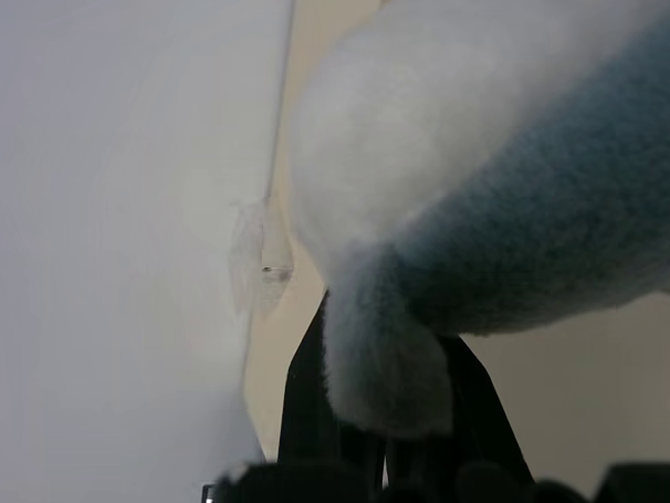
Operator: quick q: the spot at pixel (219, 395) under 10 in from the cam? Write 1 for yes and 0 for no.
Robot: 0
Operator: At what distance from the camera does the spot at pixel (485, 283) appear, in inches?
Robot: Around 2.4 in.
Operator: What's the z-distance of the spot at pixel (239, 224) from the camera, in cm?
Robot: The camera is 58.7 cm from the spot at pixel (239, 224).
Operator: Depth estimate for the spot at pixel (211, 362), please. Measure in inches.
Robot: I'd estimate 25.4 in.
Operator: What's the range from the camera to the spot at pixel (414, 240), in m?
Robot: 0.064 m, roughly.
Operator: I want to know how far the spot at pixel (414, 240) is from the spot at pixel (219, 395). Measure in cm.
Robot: 67.3 cm
